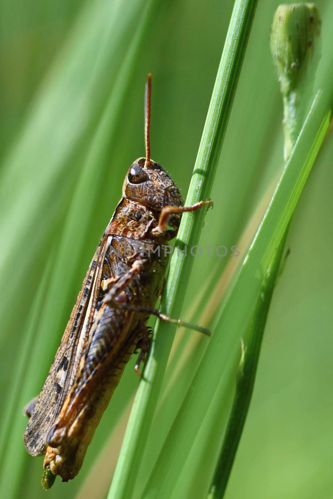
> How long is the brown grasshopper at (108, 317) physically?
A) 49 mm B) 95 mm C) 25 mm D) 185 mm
C)
